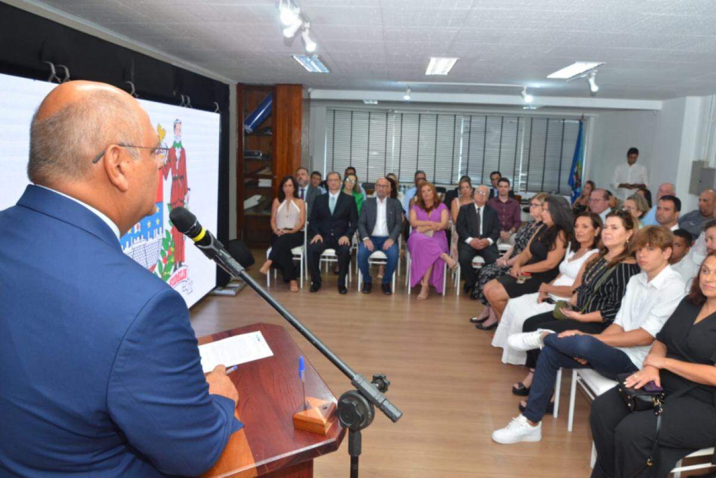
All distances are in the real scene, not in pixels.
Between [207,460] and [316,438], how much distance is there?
340 mm

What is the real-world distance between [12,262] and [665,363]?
2.50 m

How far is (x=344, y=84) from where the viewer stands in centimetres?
772

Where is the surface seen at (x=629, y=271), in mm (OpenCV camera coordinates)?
(1635, 196, 3109)

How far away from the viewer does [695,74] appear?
18.7ft

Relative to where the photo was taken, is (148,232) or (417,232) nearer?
(148,232)

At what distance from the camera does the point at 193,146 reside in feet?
15.0

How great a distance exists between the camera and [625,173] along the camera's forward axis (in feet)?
29.8

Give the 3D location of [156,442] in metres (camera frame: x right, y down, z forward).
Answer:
(-0.35, 0.35, 0.90)

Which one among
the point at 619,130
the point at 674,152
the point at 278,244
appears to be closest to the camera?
the point at 278,244

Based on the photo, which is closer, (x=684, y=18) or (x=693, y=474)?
(x=693, y=474)

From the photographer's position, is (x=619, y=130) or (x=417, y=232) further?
(x=619, y=130)

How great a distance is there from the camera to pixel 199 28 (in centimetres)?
426

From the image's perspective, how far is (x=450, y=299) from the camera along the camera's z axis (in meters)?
5.95

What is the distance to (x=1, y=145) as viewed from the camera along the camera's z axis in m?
2.43

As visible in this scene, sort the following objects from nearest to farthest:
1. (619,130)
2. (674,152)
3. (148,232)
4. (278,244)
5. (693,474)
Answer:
(693,474)
(148,232)
(278,244)
(674,152)
(619,130)

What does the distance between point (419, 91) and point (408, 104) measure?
1687 mm

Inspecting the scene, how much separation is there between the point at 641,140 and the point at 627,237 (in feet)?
23.3

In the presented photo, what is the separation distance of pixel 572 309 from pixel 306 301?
2896mm

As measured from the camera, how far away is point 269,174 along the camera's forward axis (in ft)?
26.7

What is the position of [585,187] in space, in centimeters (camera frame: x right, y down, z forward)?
(383, -87, 870)

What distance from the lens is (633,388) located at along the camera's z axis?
7.66 feet

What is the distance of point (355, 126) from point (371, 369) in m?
8.29
